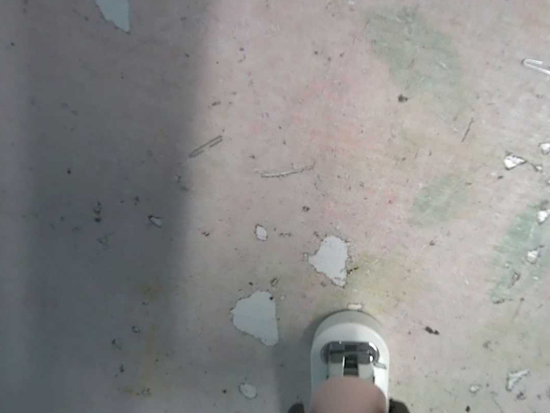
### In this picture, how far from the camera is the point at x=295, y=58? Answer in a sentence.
It's 10.2 cm away.

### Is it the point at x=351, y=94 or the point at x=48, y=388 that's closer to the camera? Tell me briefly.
the point at x=351, y=94

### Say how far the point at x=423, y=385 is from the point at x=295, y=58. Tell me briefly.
Best guess: 11.6 cm.

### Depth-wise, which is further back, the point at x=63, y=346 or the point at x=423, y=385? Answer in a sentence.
The point at x=63, y=346 is further away.

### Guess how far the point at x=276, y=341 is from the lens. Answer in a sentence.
It's roughly 13.0 cm from the lens.

